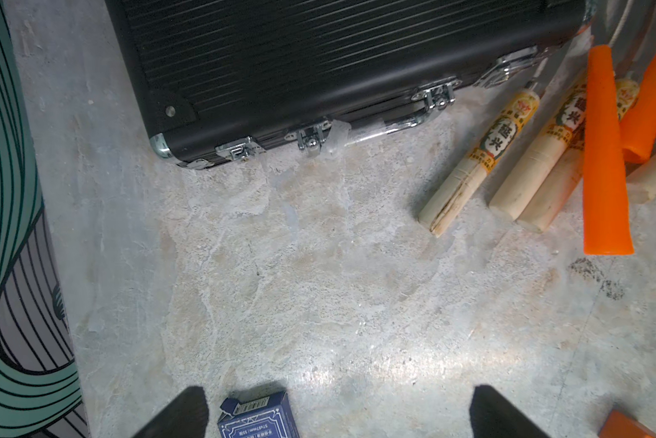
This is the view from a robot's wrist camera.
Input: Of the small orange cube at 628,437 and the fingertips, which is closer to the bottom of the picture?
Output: the small orange cube at 628,437
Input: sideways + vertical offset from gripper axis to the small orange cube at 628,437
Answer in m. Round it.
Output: 0.25 metres right, 0.17 metres down
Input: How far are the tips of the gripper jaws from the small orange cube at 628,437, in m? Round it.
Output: approx. 0.32 metres
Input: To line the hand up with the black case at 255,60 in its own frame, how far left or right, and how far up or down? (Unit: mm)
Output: 52 millimetres left, 100 millimetres up
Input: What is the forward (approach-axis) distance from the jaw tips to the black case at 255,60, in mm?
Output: approx. 142 millimetres
